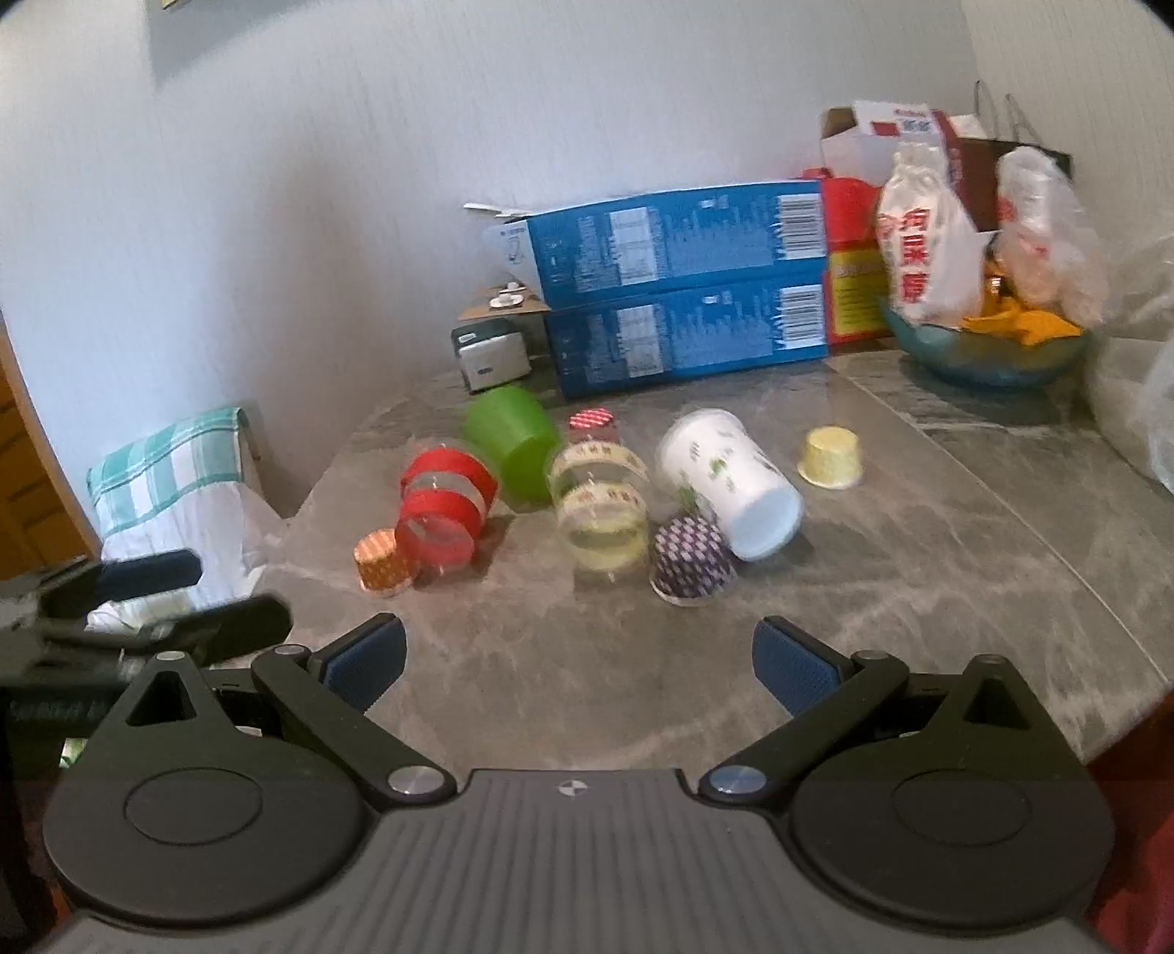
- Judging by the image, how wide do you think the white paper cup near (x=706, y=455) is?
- roughly 4.9 centimetres
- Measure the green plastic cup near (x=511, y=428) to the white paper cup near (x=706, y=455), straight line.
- It's about 15.6 centimetres.
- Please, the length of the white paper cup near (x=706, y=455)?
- About 9.7 centimetres, I think.
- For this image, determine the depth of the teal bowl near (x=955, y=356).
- Approximately 38.3 centimetres.
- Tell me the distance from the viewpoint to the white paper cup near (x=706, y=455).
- It's about 30.7 centimetres away.
